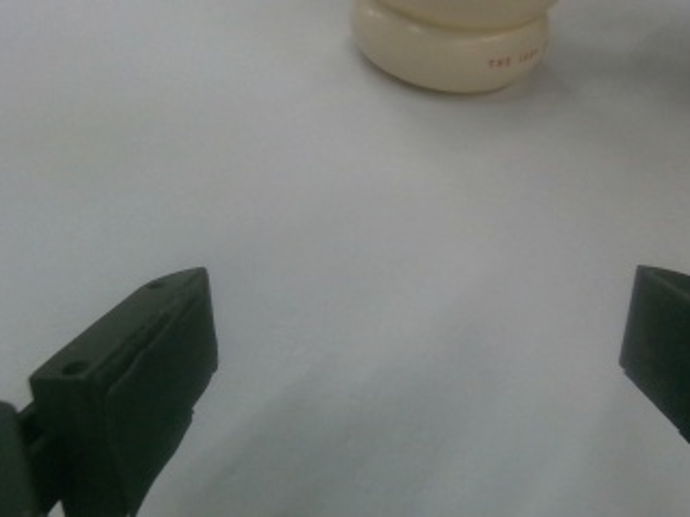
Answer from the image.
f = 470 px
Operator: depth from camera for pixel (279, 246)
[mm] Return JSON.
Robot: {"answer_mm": 165}
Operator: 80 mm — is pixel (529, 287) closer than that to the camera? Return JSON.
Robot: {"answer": false}
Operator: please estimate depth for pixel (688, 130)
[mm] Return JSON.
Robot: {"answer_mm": 223}
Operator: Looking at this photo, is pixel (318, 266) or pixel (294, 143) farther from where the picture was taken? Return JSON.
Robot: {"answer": "pixel (294, 143)"}
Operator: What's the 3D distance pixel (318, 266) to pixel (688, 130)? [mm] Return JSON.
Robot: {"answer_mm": 204}
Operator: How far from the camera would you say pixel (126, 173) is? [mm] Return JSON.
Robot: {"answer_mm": 184}
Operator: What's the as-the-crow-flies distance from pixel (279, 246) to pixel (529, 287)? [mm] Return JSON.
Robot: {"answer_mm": 88}
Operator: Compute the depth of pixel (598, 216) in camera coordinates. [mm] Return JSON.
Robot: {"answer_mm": 181}
